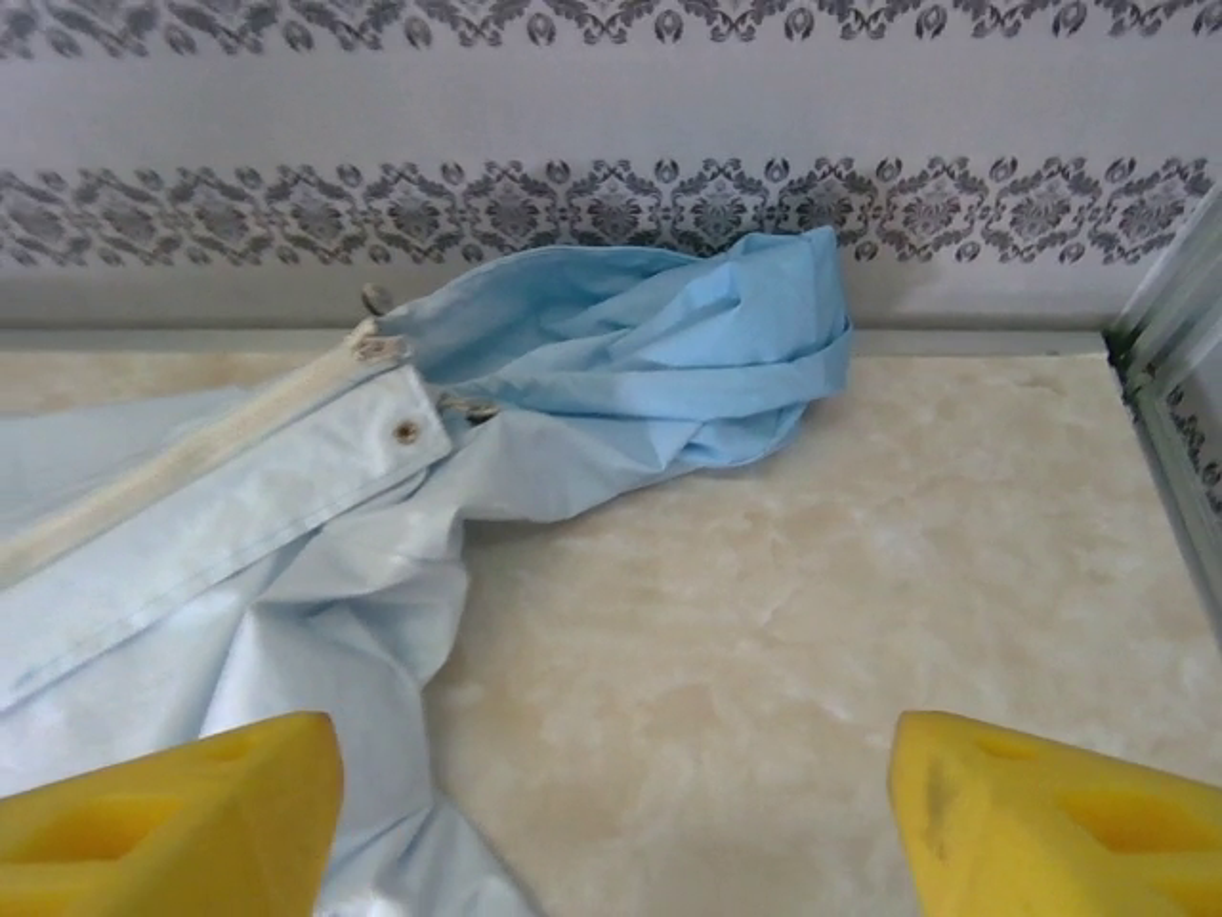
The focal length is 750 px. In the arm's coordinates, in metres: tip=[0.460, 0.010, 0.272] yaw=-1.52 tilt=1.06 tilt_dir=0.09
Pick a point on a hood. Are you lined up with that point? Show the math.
Hood: at (669, 344)
Where the gripper would land if lowered vertically: (656, 912)
Gap right in the image ~ 0.017 m
Gap up in the image ~ 0.239 m
Image right, in the arm's axes = (cos(yaw), sin(yaw)) = (cos(-1.52), sin(-1.52)) = (0.051, -0.999)
Image up, in the arm's axes = (-sin(yaw), cos(yaw)) = (0.999, 0.051)
Move = gap right * image right + gap up * image up = 0.017 * (0.051, -0.999) + 0.239 * (0.999, 0.051) = (0.240, -0.005) m
Target = tip + move = (0.460, 0.010) + (0.240, -0.005) = (0.700, 0.005) m
Distance to move = sqrt(0.240**2 + (-0.005)**2) = 0.240 m
Lined up (within 0.02 m)? 0.240 >= 0.02, so no
